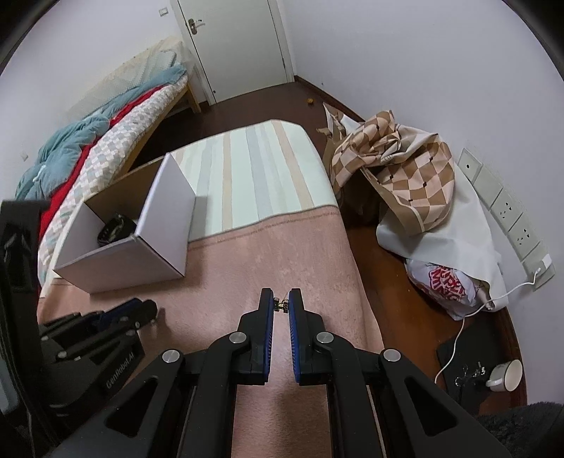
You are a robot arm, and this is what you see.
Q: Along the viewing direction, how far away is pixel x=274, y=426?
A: 10.8 cm
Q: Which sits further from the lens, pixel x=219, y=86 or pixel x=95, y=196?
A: pixel x=219, y=86
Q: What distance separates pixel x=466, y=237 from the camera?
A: 39.1 cm
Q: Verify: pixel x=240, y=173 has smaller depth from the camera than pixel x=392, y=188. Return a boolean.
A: true
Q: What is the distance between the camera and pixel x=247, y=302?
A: 16.9 cm
